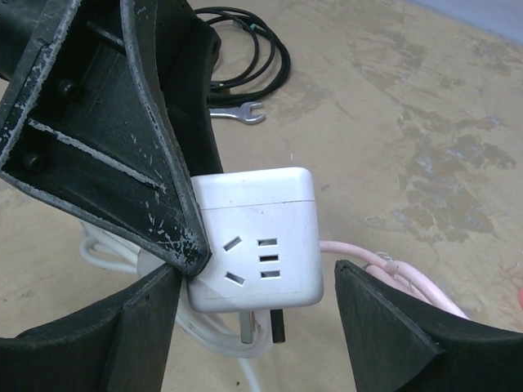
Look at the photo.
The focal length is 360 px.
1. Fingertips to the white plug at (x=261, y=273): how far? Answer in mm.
8
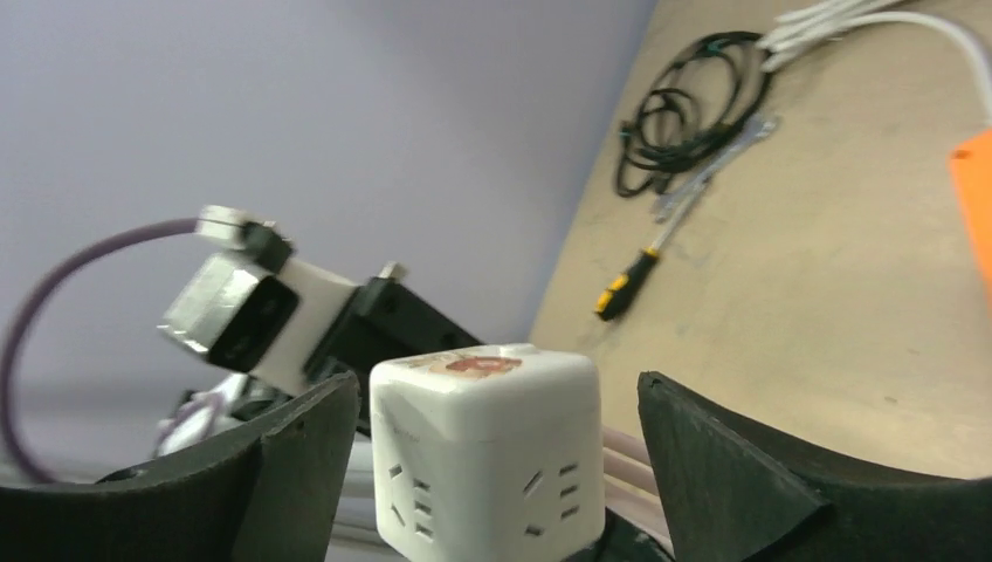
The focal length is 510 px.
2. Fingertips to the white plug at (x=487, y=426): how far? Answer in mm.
37
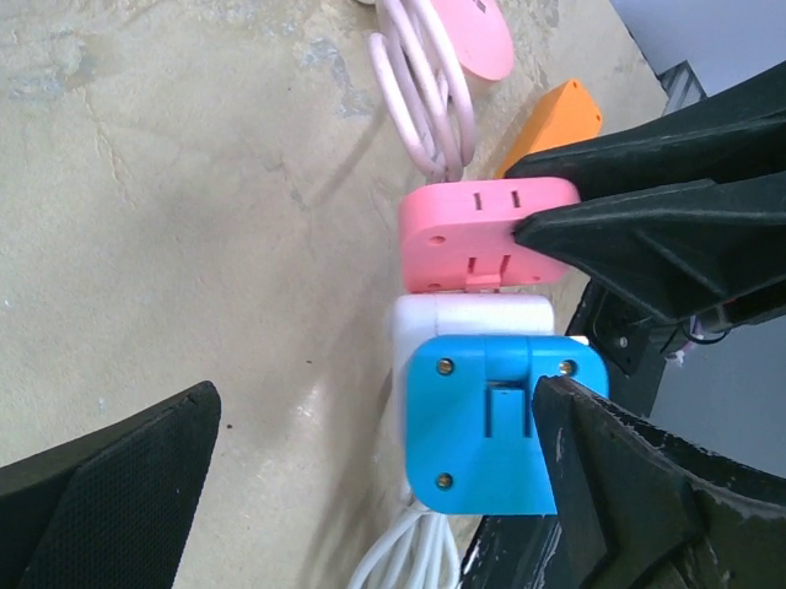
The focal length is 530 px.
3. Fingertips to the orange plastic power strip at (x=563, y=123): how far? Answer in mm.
346
